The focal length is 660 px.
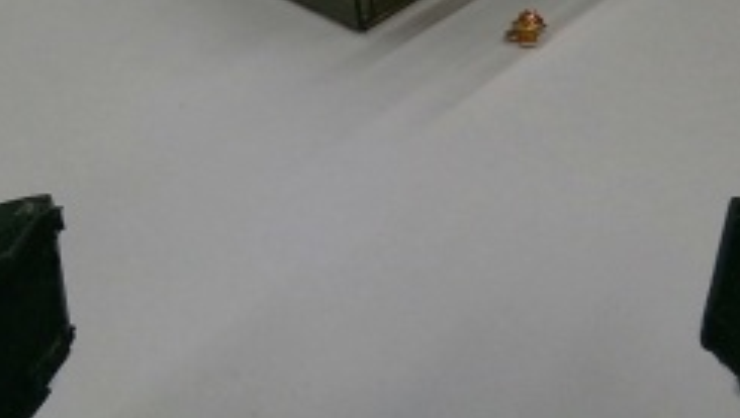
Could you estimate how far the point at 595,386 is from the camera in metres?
0.161

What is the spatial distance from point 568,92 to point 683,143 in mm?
44

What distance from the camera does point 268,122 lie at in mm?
247

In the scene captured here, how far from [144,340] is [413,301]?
0.077 metres

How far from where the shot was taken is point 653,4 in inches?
10.80

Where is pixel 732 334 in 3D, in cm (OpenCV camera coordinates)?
(4.7, 1.6, 8.8)

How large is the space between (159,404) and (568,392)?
10.3 cm

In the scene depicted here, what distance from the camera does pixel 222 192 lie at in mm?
222

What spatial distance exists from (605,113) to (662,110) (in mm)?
19

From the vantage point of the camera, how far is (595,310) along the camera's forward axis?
17.5 cm

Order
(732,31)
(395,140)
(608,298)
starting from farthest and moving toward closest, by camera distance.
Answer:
(732,31) → (395,140) → (608,298)

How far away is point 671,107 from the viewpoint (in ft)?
0.750

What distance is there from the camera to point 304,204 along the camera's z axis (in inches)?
8.44

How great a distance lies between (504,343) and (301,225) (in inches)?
2.89

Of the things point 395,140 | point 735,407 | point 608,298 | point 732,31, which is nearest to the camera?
point 735,407

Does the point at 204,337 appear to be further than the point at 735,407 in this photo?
Yes

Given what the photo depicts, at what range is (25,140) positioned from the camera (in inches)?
10.09

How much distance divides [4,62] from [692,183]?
0.965ft

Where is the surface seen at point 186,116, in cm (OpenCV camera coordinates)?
(-7.2, -3.6, 25.5)

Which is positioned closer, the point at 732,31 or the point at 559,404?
the point at 559,404

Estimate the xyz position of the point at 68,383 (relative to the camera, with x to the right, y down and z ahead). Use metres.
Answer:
(-0.083, 0.048, 0.175)

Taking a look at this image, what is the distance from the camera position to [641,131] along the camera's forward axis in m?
0.222

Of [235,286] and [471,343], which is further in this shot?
[235,286]
